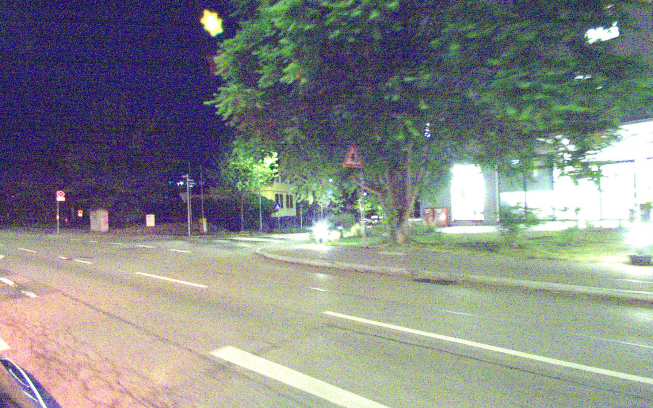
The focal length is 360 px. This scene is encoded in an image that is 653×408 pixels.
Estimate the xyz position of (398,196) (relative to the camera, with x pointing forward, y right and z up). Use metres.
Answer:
(12.08, 2.37, 0.24)

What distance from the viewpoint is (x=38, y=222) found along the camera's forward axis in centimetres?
4010

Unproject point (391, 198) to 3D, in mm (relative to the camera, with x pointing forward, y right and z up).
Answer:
(14371, 2552, 198)

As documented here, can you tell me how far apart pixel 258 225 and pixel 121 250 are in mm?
22864

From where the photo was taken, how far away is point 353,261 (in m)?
9.34

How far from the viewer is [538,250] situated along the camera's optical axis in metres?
9.75

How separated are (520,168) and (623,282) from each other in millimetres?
6122

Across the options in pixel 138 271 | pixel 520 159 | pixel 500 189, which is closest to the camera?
pixel 138 271

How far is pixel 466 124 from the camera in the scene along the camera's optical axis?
35.5 feet

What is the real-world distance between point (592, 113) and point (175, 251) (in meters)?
14.5

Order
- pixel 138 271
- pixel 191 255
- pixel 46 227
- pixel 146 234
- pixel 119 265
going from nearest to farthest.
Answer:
1. pixel 138 271
2. pixel 119 265
3. pixel 191 255
4. pixel 146 234
5. pixel 46 227

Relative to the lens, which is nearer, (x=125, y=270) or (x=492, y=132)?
(x=125, y=270)

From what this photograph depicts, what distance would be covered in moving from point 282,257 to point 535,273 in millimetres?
6484

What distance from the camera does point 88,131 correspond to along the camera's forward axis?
29.6m

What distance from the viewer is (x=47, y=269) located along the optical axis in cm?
1002

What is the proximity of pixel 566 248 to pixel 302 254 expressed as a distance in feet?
24.1

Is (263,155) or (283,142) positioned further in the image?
(263,155)

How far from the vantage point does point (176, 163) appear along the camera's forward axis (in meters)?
30.6

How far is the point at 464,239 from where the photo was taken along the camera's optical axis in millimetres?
13974

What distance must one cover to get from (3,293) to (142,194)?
2823cm

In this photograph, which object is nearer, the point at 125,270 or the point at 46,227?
the point at 125,270

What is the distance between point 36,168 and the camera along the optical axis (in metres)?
36.2

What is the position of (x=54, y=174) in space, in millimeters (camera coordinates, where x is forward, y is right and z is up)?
(38214, -28746, 3025)
